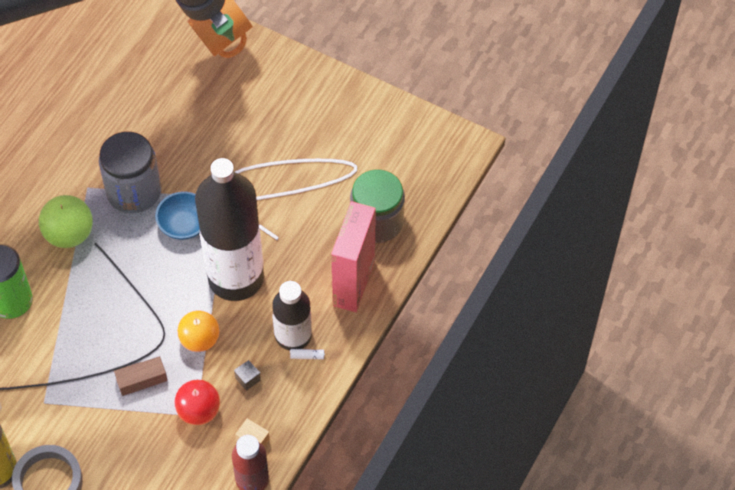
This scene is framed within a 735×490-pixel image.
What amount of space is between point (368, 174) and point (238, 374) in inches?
14.55

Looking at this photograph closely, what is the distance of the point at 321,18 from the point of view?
3.74m

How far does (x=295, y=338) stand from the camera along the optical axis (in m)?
2.56

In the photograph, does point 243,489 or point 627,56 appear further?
point 243,489

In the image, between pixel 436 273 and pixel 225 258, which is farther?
pixel 436 273

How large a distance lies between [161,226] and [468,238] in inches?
37.01

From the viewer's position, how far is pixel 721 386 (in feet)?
10.82

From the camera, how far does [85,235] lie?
8.685 ft

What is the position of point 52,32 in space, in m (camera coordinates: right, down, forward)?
(-0.531, -0.358, 2.891)

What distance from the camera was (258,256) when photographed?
2.57 metres

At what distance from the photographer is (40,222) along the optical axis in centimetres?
263.9

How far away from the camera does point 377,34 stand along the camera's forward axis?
12.192ft

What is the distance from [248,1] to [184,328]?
137.8 centimetres

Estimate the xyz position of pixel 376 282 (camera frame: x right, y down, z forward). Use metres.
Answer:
(0.014, 0.057, 2.653)

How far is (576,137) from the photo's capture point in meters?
2.09

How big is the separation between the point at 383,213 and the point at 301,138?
251 mm

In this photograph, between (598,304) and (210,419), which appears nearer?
(210,419)

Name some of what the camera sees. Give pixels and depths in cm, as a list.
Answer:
- bottle [292,317]: 250.5 cm
- cube [247,375]: 254.2 cm
